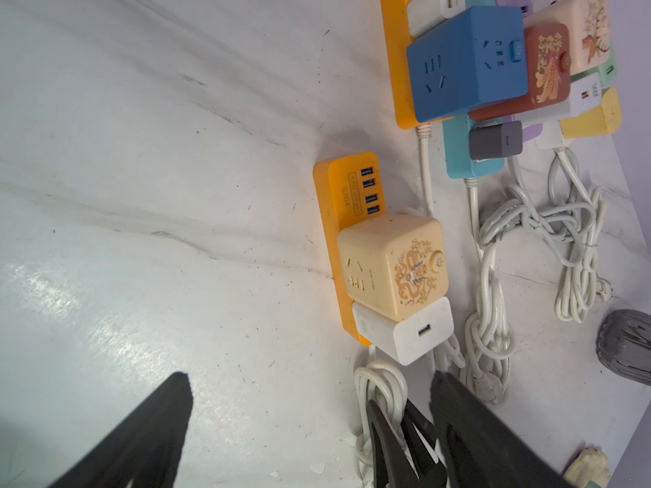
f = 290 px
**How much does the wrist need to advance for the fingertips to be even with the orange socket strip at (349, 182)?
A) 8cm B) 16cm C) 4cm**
B

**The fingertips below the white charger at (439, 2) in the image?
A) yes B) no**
A

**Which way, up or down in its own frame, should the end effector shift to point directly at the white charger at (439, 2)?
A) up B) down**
A

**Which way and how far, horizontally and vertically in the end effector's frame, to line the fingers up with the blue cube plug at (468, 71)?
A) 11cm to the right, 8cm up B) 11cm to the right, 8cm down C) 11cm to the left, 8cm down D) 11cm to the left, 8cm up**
A

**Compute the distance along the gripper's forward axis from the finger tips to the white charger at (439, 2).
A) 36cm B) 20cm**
B

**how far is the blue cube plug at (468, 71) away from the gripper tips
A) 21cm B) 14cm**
A

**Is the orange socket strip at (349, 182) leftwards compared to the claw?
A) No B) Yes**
A

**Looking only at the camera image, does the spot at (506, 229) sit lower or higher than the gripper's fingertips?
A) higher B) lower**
A

